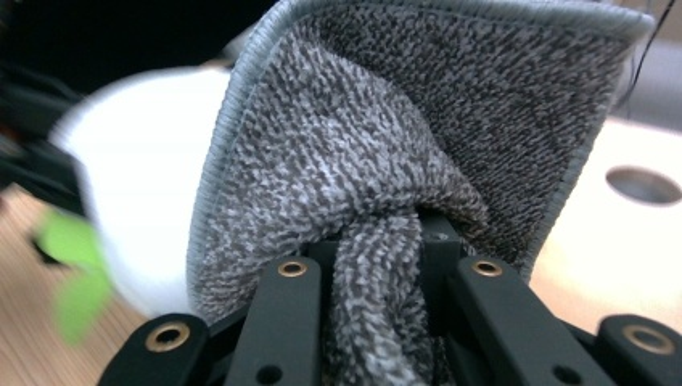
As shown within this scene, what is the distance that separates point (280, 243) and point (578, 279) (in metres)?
0.23

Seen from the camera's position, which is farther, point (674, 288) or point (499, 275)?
point (674, 288)

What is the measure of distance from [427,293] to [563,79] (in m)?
0.06

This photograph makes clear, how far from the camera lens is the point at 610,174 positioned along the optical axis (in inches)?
11.61

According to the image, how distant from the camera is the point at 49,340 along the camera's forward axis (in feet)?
0.78

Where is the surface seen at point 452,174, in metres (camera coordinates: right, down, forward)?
(0.029, -0.005, 0.089)

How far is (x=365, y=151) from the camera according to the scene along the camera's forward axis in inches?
3.21

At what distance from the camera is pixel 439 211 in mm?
89

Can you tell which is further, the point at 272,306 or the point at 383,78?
the point at 383,78

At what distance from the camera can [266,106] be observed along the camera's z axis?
8.0cm

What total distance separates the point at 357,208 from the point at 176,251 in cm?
7.1

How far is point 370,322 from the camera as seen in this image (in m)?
0.06

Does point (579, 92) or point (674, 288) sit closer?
point (579, 92)

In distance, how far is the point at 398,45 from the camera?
0.279ft

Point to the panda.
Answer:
(142, 185)

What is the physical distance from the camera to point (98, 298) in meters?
0.26

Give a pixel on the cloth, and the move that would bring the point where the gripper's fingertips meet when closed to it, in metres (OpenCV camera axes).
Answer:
(402, 137), offset (0.006, -0.022, -0.028)

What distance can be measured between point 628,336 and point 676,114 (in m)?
1.73

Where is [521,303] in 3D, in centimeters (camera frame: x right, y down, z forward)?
(3.3, 2.0, 6.3)
